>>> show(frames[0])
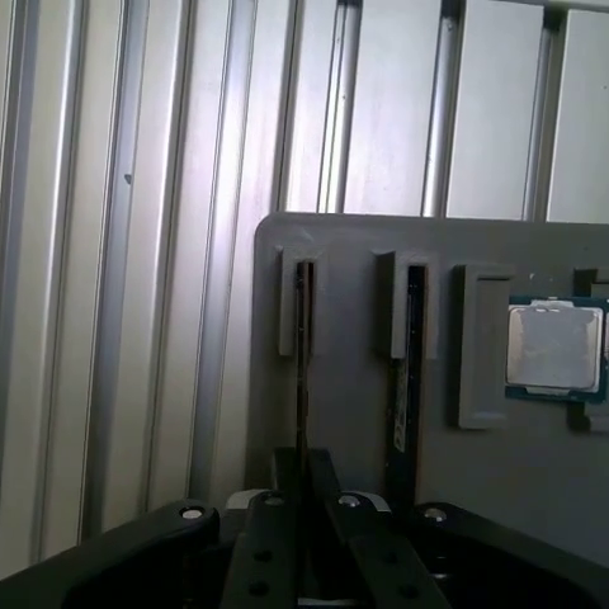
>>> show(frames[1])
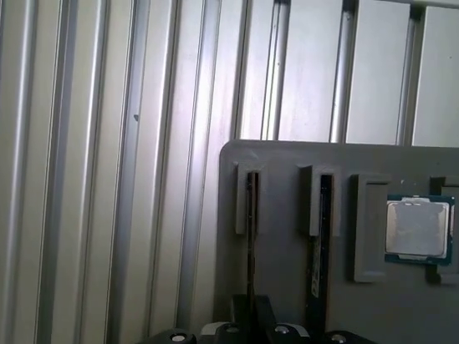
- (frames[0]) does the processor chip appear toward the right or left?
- Right
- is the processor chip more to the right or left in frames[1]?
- Right
